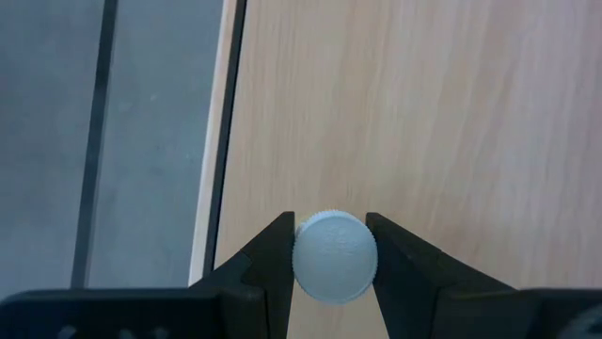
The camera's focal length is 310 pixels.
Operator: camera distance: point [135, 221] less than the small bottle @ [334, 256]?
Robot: No
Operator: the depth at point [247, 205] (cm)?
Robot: Approximately 17 cm
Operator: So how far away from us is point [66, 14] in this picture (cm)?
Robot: Approximately 132 cm
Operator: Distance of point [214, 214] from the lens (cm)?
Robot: Approximately 18 cm
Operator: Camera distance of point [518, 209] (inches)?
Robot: Approximately 5 in
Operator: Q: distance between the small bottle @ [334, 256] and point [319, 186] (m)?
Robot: Approximately 0.08 m
